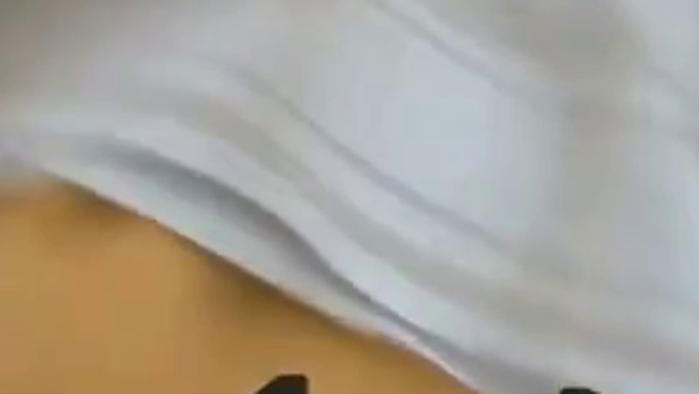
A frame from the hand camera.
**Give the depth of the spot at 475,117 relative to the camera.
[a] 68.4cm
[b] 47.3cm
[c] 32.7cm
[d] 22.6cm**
d

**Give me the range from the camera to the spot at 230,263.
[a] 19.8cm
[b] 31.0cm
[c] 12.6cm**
a

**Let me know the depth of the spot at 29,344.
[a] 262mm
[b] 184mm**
b

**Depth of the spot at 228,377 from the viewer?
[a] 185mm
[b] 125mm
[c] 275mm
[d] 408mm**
a

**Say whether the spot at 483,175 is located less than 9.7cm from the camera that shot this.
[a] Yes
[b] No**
b

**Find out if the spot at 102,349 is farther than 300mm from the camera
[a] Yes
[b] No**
b

